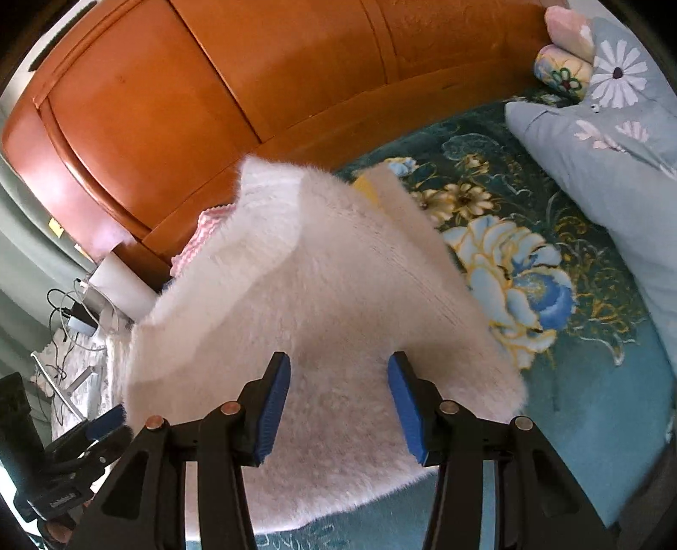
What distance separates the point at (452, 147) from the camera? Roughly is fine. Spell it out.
Forty-nine centimetres
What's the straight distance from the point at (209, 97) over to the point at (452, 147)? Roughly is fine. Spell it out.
Forty-nine centimetres
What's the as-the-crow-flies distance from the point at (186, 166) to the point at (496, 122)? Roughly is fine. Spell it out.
Seventy centimetres
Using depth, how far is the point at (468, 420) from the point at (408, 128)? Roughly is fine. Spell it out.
Fifty-five centimetres
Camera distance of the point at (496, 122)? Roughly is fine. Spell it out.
Forty-nine centimetres
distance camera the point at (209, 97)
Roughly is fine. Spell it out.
Thirty-one centimetres
